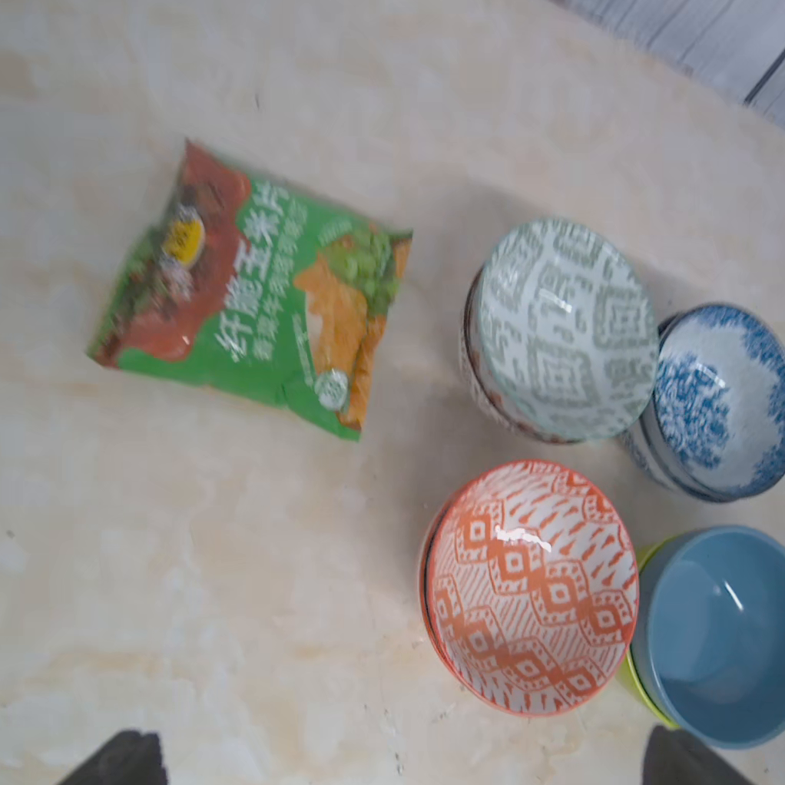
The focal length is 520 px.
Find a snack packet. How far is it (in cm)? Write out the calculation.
Position in the image: (258, 286)
Opposite edges: (132, 247), (377, 345)
Size in the image = sqrt((377 - 132)^2 + (345 - 247)^2) = 264 px
Physical size ≈ 13.4 cm
Distance = focal length * physical size / size in the image = 520 * 13.4 / 264 = 26.4 cm
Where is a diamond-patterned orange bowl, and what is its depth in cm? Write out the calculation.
Position in the image: (534, 577)
Opposite edges: (425, 587), (637, 587)
Size in the image = 637 - 425 = 212 px
Physical size ≈ 11.0 cm
Distance = focal length * physical size / size in the image = 520 * 11.0 / 212 = 27.0 cm
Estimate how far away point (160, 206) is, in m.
0.29
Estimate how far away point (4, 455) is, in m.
0.25
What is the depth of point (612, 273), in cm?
30.2
